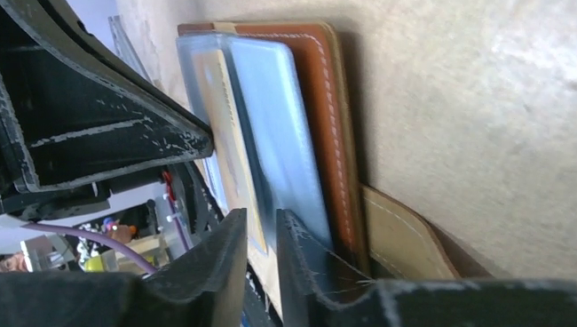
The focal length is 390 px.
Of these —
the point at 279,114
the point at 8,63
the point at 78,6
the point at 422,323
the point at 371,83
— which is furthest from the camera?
the point at 78,6

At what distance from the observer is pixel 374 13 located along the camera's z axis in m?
0.081

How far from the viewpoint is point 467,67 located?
6.6 cm

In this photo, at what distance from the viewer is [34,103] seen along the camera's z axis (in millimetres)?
158

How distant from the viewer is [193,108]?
0.211 meters

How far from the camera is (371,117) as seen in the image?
0.304 feet

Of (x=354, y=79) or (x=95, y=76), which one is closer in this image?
(x=354, y=79)

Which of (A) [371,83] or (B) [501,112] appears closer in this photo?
(B) [501,112]

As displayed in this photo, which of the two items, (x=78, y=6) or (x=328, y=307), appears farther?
(x=78, y=6)

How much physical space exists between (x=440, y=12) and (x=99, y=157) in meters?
0.162

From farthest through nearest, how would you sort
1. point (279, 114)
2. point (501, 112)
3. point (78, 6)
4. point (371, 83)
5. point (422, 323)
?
point (78, 6) > point (279, 114) > point (371, 83) > point (501, 112) > point (422, 323)

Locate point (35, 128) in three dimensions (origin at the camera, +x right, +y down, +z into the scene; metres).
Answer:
(-0.109, -0.015, 0.158)

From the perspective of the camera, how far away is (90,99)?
164mm

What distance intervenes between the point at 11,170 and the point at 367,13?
16.0 cm

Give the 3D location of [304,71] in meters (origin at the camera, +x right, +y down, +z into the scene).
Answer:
(0.004, -0.023, 0.097)

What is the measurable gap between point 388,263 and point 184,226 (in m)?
0.372

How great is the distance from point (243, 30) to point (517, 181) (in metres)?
0.093

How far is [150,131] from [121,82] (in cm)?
2.6

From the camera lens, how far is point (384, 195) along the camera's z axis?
9.7 cm

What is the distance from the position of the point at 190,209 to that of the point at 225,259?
26.7 centimetres

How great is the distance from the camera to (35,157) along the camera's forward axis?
15.9 centimetres

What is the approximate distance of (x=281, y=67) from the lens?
0.324 ft

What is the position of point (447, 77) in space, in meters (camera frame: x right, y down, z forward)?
(0.028, -0.015, 0.070)
